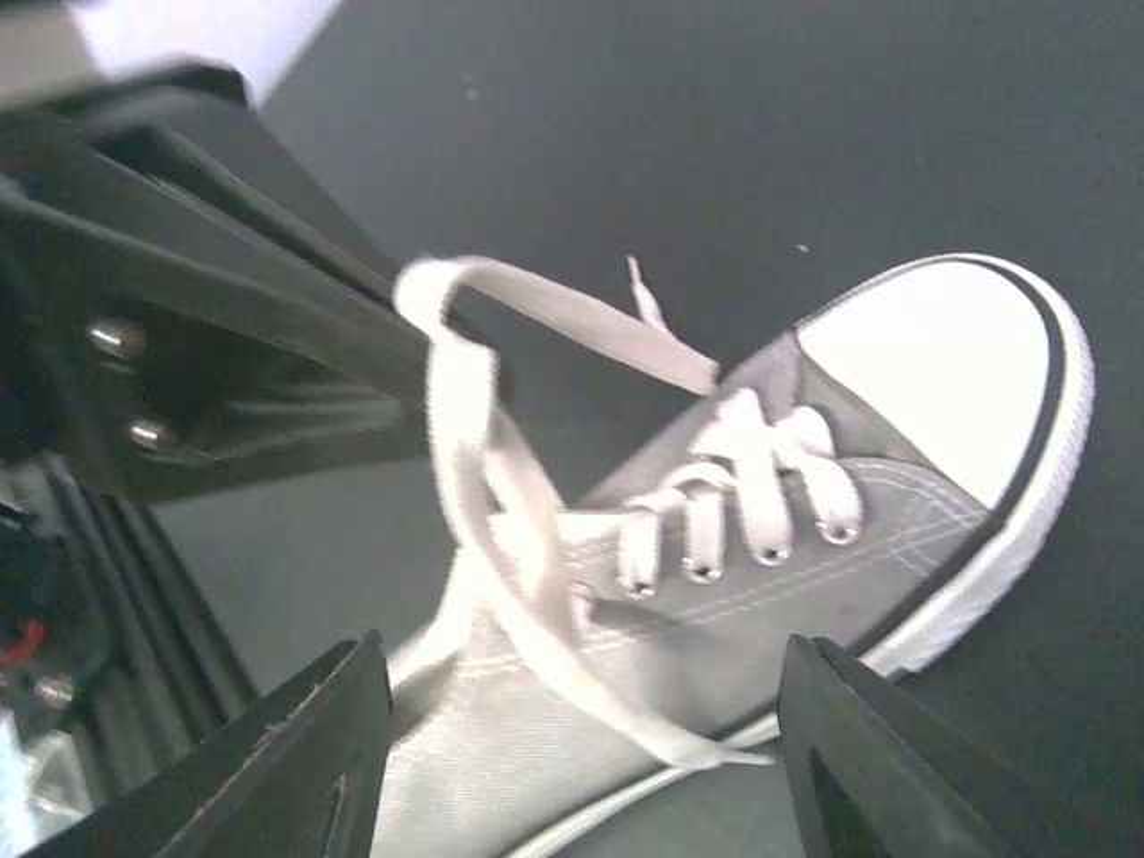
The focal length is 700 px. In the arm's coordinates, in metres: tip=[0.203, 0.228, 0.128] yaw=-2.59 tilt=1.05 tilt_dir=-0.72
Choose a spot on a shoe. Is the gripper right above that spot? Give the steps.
Shoe: at (855, 490)
Going straight down, the gripper lands at: (767, 745)
Offset right in the image ≈ 0.033 m
Offset up in the image ≈ 0.051 m
Image right, in the arm's axes = (cos(yaw), sin(yaw)) = (cos(-2.59), sin(-2.59)) = (-0.852, -0.524)
Image up, in the arm's axes = (-sin(yaw), cos(yaw)) = (0.524, -0.852)
Move = offset right × image right + offset up × image up = 0.033 × (-0.852, -0.524) + 0.051 × (0.524, -0.852) = (-0.001, -0.061) m
Target = tip + move = (0.203, 0.228) + (-0.001, -0.061) = (0.202, 0.167) m
Length of the move = √((-0.001)² + (-0.061)²) = 0.061 m
Lined up (within 0.02 m)? 0.061 ≥ 0.02, so no
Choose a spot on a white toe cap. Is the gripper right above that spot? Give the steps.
White toe cap: at (942, 344)
Going straight down, the gripper lands at: (767, 745)
Offset right in the image ≈ 0.060 m
Offset up in the image ≈ 0.089 m
Image right, in the arm's axes = (cos(yaw), sin(yaw)) = (cos(-2.59), sin(-2.59)) = (-0.852, -0.524)
Image up, in the arm's axes = (-sin(yaw), cos(yaw)) = (0.524, -0.852)
Move = offset right × image right + offset up × image up = 0.060 × (-0.852, -0.524) + 0.089 × (0.524, -0.852) = (-0.004, -0.107) m
Target = tip + move = (0.203, 0.228) + (-0.004, -0.107) = (0.199, 0.121) m
Length of the move = √((-0.004)² + (-0.107)²) = 0.107 m
Lined up (within 0.02 m)? 0.107 ≥ 0.02, so no
